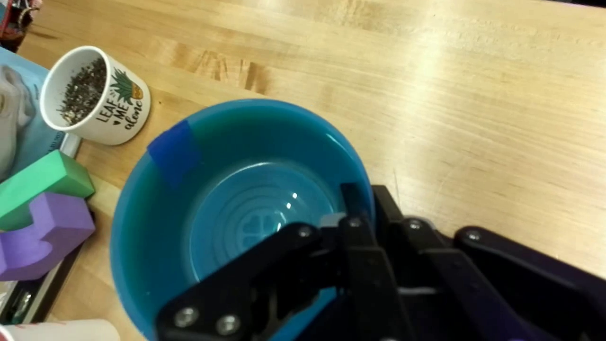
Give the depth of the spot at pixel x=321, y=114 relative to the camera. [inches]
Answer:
11.4 in
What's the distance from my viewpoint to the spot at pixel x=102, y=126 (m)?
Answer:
0.313 m
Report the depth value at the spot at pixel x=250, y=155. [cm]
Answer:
20.0 cm
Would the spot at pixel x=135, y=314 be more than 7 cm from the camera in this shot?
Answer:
yes
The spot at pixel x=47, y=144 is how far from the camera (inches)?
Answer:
13.6 in
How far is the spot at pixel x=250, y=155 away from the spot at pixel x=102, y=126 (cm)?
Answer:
19.1 cm
